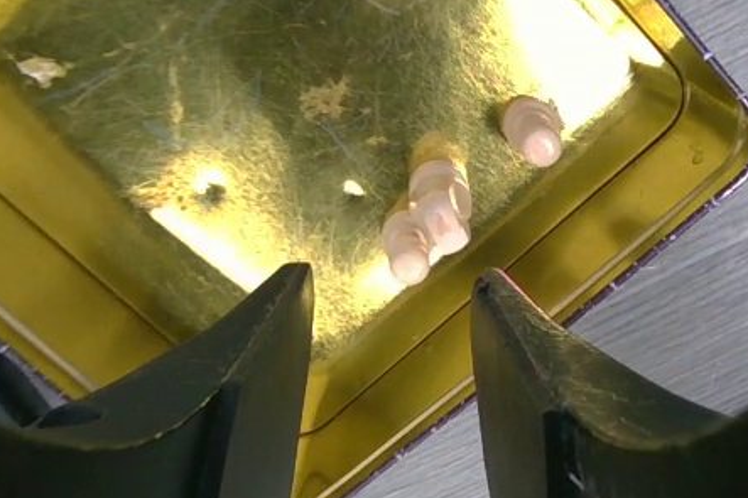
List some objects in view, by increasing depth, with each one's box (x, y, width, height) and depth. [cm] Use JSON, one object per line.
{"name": "white chess piece", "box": [409, 159, 62, 96], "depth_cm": 18.7}
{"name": "white chess piece", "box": [501, 96, 63, 71], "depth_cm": 18.9}
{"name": "white chess piece", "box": [382, 208, 52, 77], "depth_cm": 19.4}

